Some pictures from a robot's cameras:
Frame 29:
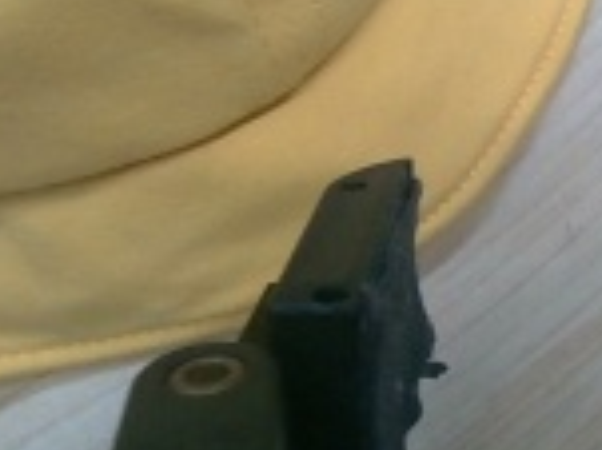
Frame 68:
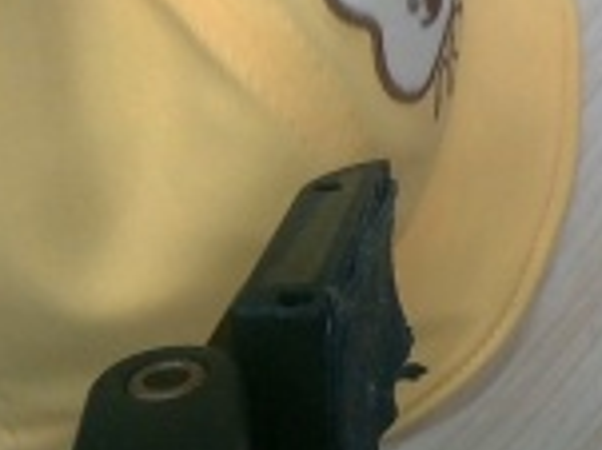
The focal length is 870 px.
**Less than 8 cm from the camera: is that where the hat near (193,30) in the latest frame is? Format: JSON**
{"value": false}

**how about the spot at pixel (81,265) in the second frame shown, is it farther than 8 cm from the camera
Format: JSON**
{"value": true}

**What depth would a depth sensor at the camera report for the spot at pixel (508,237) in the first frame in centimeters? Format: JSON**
{"value_cm": 16.4}

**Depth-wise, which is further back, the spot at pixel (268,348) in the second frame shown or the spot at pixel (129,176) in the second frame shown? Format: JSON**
{"value": "spot at pixel (129,176) in the second frame shown"}

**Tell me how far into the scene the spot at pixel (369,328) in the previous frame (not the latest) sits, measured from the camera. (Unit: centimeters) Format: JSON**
{"value_cm": 7.9}

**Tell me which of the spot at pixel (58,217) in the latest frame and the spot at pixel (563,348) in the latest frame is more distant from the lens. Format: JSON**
{"value": "spot at pixel (563,348) in the latest frame"}

